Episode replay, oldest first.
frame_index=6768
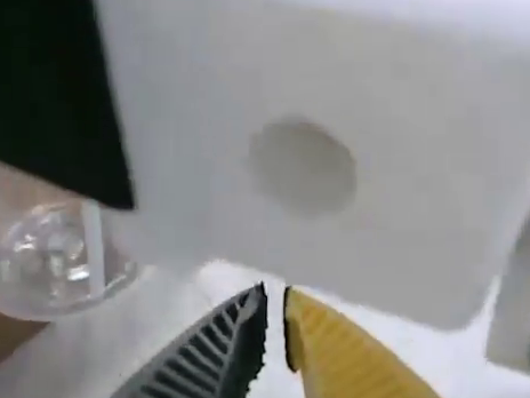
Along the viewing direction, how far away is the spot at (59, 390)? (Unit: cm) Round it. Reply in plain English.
In camera coordinates, the spot at (59, 390) has a depth of 21 centimeters.
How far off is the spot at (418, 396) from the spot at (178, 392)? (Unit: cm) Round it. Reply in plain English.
A straight line from the spot at (178, 392) to the spot at (418, 396) would be 4 centimeters long.
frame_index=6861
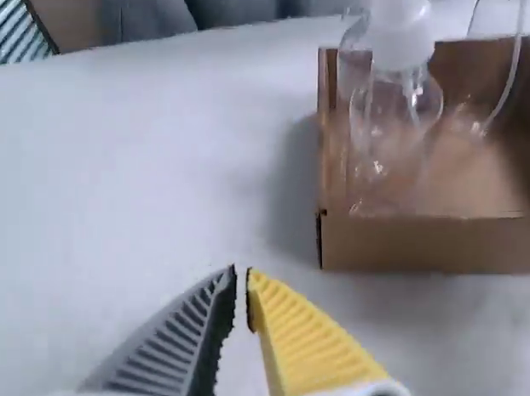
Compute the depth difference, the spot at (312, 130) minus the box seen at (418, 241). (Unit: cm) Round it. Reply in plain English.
The difference in camera distance, the spot at (312, 130) minus the box seen at (418, 241), is 10 centimeters.
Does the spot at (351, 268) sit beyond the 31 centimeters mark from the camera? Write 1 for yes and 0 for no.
0
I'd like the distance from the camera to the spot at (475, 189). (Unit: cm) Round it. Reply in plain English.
In this image, the depth of the spot at (475, 189) is roughly 24 centimeters.
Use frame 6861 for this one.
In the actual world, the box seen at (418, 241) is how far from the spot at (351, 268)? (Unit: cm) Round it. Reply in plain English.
From the box seen at (418, 241) to the spot at (351, 268) it is 4 centimeters.
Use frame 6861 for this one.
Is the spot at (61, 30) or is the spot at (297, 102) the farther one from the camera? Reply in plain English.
In terms of distance to the camera, between the spot at (61, 30) and the spot at (297, 102) the larger belongs to the spot at (61, 30).
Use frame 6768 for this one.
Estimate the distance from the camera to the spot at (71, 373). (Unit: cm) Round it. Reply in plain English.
The spot at (71, 373) lies at roughly 22 centimeters from the camera.
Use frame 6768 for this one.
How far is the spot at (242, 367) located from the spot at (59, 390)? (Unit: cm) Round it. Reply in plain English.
Straight-line distance, the spot at (242, 367) to the spot at (59, 390): 14 centimeters.
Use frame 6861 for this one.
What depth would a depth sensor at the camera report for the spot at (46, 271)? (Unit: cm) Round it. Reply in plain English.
Measured from the camera, the spot at (46, 271) is 24 centimeters away.
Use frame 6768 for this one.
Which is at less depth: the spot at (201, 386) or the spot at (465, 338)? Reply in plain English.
In the comparison between the spot at (201, 386) and the spot at (465, 338), the closer to the camera is the spot at (201, 386).
